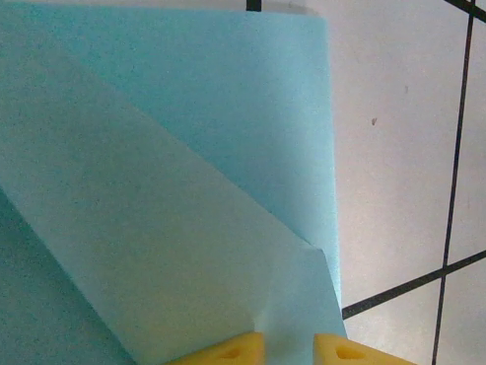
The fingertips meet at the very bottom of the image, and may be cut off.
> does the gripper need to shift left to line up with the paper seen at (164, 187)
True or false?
true
